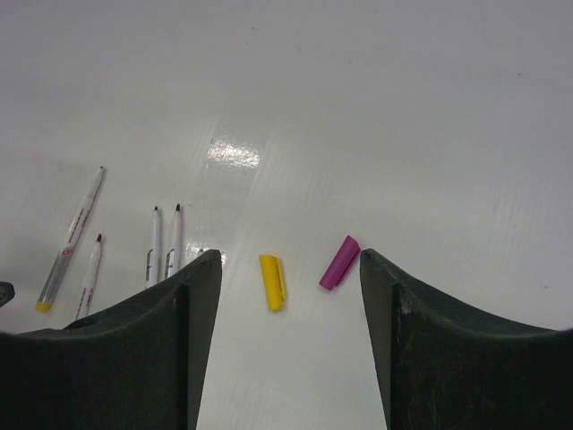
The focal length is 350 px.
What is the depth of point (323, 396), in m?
0.245
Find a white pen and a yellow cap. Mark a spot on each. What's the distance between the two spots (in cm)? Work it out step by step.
White pen: at (50, 290), depth: about 28.8 cm
Yellow cap: at (271, 269), depth: about 26.2 cm
Gap in the image plane: about 18.6 cm
Depth gap = 28.8 - 26.2 = 2.6 cm
Distance = sqrt(gap in the image plane^2 + depth gap^2) = sqrt(18.6^2 + 2.6^2) = 18.8 cm
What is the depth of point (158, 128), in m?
0.312
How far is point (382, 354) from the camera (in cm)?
11.3
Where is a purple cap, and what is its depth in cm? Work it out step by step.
Position in the image: (346, 255)
Opposite edges: (326, 289), (355, 241)
Size in pixels = sqrt((355 - 326)^2 + (289 - 241)^2) = 56 px
Real size: about 4.1 cm
Distance from the camera = focal length * real size / size in pixels = 350 * 4.1 / 56 = 25.6 cm
